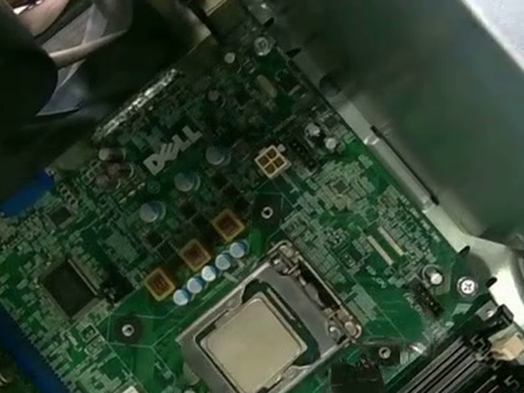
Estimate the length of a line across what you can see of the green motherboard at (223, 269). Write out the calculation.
True span ≈ 16.0 cm
Opposite edges: (68, 391), (371, 154)
Apparent span = √((371 − 68)² + (391 − 154)²) = 385 px
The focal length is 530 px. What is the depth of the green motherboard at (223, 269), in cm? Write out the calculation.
Depth = focal length × true span / apparent span = 530 × 16.0 / 385 = 22.0 cm
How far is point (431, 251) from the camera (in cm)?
22.3
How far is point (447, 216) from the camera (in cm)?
23.3
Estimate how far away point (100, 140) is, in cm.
22.6
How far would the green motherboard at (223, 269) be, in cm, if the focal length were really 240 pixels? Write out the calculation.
Depth = focal length × true span / apparent span = 240 × 16.0 / 385 = 10.0 cm
